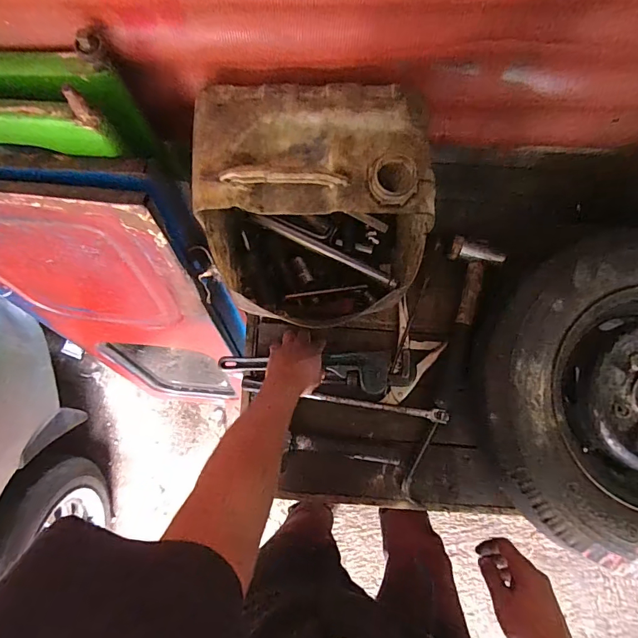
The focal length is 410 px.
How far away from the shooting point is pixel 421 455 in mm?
701

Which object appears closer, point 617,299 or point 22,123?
point 22,123

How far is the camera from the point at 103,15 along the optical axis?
409 mm

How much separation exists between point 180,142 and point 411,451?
0.602 meters

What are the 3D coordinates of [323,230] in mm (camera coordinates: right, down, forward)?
(7, -152, 714)

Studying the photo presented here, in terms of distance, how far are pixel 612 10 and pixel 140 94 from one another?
20.96 inches

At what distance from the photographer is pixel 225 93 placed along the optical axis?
18.78 inches

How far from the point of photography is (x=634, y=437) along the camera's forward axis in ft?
1.997

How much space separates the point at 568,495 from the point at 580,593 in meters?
1.051

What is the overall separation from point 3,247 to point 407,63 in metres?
0.578

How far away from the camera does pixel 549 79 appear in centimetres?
51.3

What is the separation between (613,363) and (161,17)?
73.3 cm

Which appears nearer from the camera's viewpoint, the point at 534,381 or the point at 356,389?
the point at 534,381

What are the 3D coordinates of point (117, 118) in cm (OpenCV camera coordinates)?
(-23.7, -23.6, 48.8)

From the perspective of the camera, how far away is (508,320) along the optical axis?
0.621 meters

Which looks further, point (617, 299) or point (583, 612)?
point (583, 612)

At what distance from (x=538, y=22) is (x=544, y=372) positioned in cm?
44.4

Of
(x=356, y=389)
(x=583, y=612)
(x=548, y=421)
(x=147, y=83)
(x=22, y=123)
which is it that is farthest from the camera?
(x=583, y=612)

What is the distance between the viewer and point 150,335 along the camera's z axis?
1.292 m

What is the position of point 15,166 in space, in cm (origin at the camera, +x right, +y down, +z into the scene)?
(-32.8, -16.5, 44.7)

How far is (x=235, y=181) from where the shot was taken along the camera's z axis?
47.2 centimetres

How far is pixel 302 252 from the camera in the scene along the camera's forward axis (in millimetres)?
714

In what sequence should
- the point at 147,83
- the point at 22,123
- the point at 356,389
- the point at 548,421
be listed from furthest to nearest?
the point at 356,389 > the point at 548,421 > the point at 147,83 > the point at 22,123
